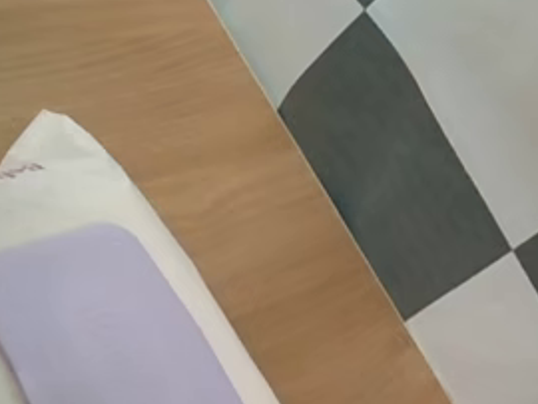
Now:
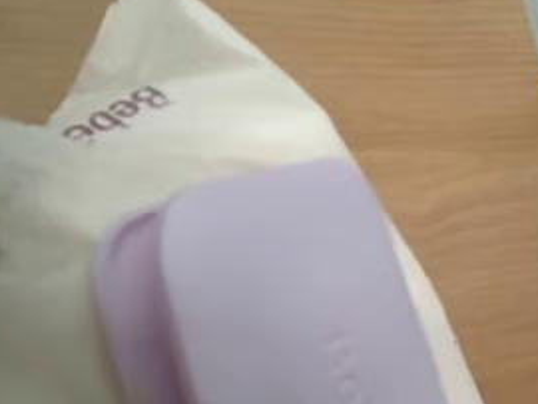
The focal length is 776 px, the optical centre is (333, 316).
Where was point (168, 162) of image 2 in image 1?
[21, 196]
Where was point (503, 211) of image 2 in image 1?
[259, 194]
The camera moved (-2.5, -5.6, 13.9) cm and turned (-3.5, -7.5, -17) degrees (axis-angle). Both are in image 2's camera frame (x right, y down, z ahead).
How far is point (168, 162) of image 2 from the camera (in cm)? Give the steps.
In image 1: (21, 196)
Lens distortion: small
Corrected for the turn = (21, 196) rotated by (3.5, 7.5, 17) degrees = (182, 84)
Disparity in y = 84 − 162 = -78 px
Pixels from centre = 84 − 316 = -232 px
Depth = (focal length × move down − pixels from centre × move ahead) ÷ disparity = (776 × (-5.6) − (-232) × 13.9) ÷ (-78) = (-4345.6 − (-3224.8)) ÷ (-78) = -1120.8 ÷ (-78) = 14.4 cm
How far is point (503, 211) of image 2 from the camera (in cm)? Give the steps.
In image 1: (259, 194)
Lens distortion: small
Corrected for the turn = (259, 194) rotated by (3.5, 7.5, 17) degrees = (405, 144)
Disparity in x = 405 − 503 = -98 px
Pixels from centre = 405 − 333 = 72 px
Depth = (focal length × move right − pixels from centre × move ahead) ÷ disparity = (776 × (-2.5) − 72 × 13.9) ÷ (-98) = (-1940 − 1000.8) ÷ (-98) = -2940.8 ÷ (-98) = 30.0 cm
